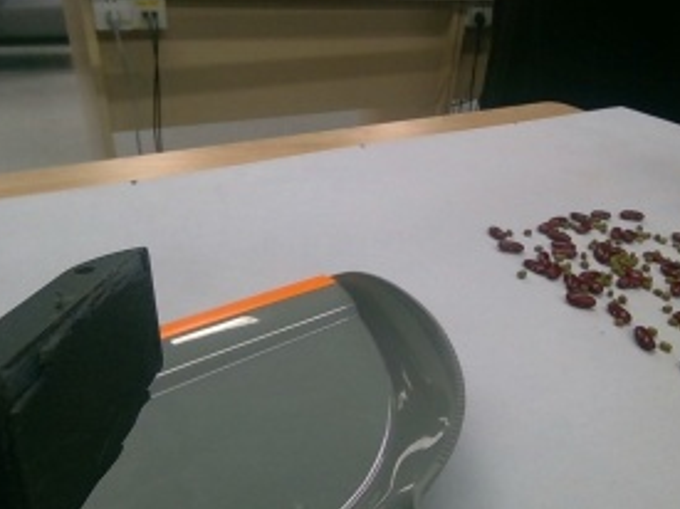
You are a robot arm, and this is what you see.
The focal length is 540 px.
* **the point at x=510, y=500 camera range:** 0.188 metres.
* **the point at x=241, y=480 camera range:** 0.191 metres.
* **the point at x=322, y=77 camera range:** 1.685 metres.
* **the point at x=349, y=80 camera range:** 1.729 metres.
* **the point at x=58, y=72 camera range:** 3.317 metres.
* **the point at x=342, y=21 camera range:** 1.626 metres.
